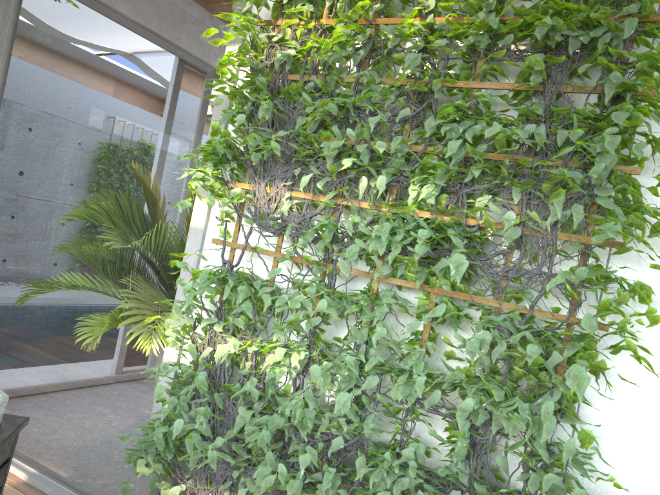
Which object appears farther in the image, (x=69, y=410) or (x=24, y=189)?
(x=24, y=189)

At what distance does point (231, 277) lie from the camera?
2.05m

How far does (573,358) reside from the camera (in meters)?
1.60

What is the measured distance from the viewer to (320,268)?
1.93 m

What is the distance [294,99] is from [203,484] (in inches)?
56.8

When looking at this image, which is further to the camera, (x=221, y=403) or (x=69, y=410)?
(x=69, y=410)

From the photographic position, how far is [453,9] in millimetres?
1842

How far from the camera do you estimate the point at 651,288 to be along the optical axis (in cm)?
150

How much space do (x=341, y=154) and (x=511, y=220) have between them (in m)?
0.61

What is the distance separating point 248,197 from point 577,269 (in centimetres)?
116

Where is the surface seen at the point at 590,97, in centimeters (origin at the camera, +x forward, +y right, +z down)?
(175, 80, -46)

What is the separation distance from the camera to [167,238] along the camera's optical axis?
2519 mm

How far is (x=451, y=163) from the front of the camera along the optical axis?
5.70ft

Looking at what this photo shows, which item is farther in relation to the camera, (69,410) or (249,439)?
(69,410)

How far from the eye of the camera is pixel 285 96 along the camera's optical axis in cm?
206

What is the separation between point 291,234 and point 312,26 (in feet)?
2.49

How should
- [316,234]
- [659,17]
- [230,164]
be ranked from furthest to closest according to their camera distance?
1. [230,164]
2. [316,234]
3. [659,17]

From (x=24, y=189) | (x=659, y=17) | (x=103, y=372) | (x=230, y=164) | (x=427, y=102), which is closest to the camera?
(x=659, y=17)

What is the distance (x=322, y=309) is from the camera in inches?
71.7

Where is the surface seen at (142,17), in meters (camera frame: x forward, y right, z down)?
(2.72, -0.89, -1.10)

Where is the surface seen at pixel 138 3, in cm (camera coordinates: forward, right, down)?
(275, -92, -117)

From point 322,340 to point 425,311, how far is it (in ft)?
1.50

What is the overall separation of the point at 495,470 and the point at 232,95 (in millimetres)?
1567
